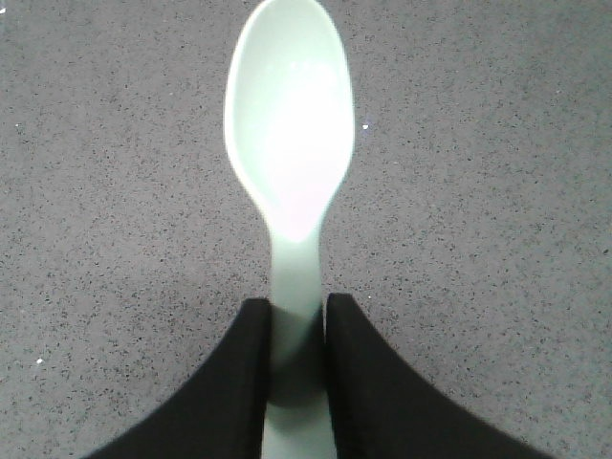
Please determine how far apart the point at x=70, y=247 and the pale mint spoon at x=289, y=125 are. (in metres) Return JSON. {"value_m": 0.38}
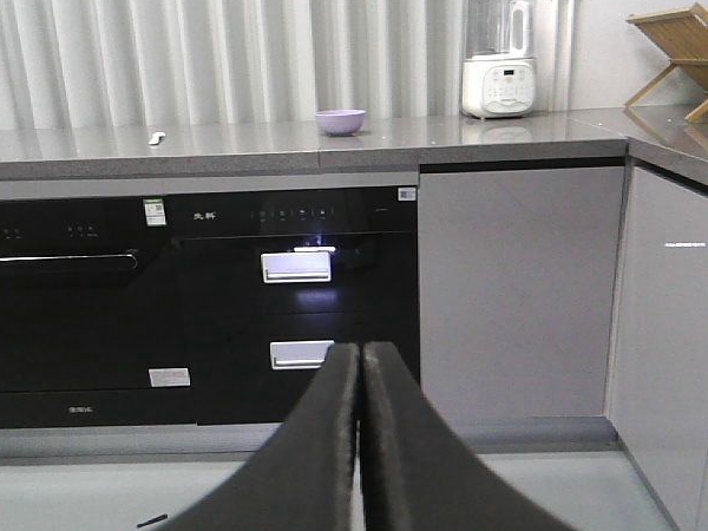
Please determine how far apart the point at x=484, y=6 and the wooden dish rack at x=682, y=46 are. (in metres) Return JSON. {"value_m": 0.55}
